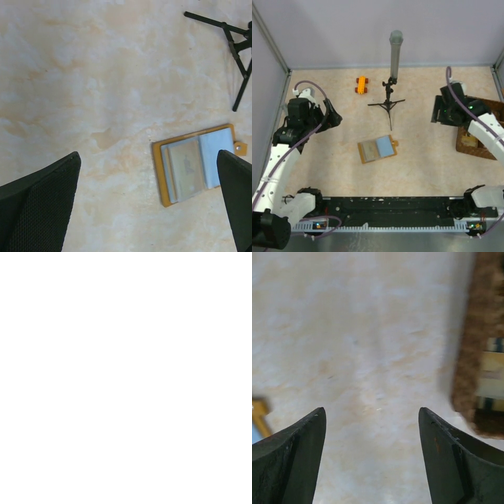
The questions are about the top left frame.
how far forward along the gripper's pointing direction is the black tripod stand at (x=249, y=42) relative to the finger tips
Options: 10 inches | 1 inch | 3 inches | 5 inches
10 inches
How much does the wrist need to advance for the fingertips to be even with the holder at (x=159, y=176)? I need it in inches. Roughly is fine.
3 inches
Would you need to slide right to line up with the holder at (x=159, y=176)?
Options: No | Yes
Yes
Left or right of the claw is the black tripod stand at (x=249, y=42)?
Options: left | right
right
